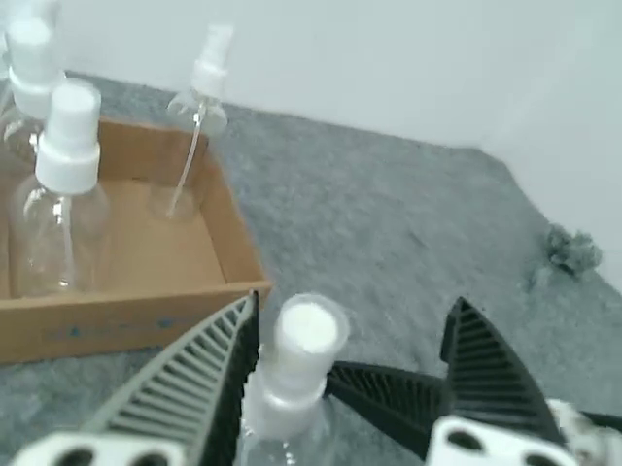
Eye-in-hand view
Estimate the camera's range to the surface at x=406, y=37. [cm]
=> About 54.4cm.
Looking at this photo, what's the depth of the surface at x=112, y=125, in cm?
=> About 32.6cm.
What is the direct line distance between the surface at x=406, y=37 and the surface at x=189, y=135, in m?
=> About 0.333m.
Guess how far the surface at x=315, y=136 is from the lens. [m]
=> About 0.551m.
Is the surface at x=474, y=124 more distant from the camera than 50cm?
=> Yes.
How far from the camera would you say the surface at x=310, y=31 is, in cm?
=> About 49.6cm.
